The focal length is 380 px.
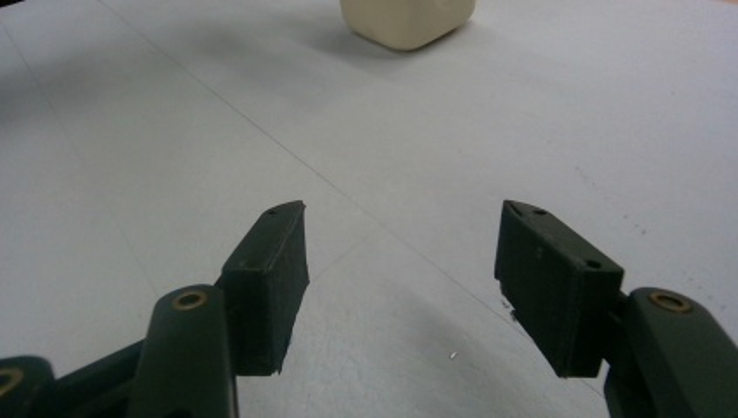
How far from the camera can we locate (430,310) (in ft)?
0.47

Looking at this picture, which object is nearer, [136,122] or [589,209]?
[589,209]

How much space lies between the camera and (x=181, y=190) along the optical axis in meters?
0.20

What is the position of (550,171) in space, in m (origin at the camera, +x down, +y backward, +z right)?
(-0.018, -0.180, 0.087)

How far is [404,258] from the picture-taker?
6.24 inches

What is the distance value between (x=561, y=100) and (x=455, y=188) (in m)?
0.09

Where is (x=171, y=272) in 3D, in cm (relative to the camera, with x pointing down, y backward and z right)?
(2.9, -16.7, -8.7)

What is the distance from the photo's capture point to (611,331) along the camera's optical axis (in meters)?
0.07

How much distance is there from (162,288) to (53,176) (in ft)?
0.41

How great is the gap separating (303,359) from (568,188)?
0.447 ft

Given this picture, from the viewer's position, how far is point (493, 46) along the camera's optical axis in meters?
0.26

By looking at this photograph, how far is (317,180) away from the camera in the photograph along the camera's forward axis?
194 millimetres

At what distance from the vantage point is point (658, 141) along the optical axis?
0.18m

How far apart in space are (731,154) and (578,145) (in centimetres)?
6.6

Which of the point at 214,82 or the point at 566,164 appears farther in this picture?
the point at 214,82

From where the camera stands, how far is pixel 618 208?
163mm

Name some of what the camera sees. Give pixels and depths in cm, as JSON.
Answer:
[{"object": "cup", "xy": [406, 20], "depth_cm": 24.2}]

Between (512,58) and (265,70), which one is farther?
(265,70)
